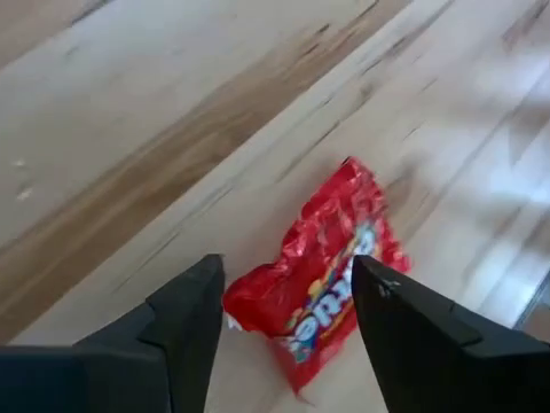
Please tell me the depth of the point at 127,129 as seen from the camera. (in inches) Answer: 3.2
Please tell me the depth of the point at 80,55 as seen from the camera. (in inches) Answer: 2.8
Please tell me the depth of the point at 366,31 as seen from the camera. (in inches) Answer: 4.7
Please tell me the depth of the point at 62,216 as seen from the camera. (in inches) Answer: 3.0
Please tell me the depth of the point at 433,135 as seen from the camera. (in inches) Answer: 6.4
